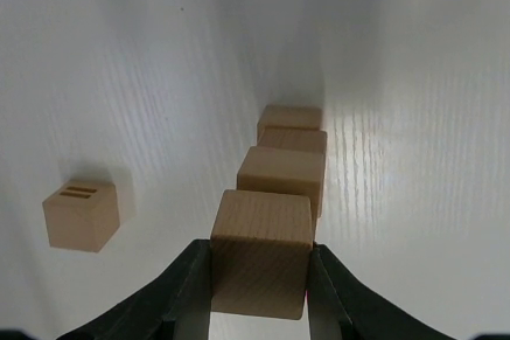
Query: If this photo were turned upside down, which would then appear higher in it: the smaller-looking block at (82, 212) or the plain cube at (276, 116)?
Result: The smaller-looking block.
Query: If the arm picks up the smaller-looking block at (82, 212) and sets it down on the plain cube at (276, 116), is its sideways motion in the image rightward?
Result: Yes.
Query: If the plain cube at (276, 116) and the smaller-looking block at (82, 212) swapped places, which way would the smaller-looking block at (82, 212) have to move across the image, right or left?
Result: Right.
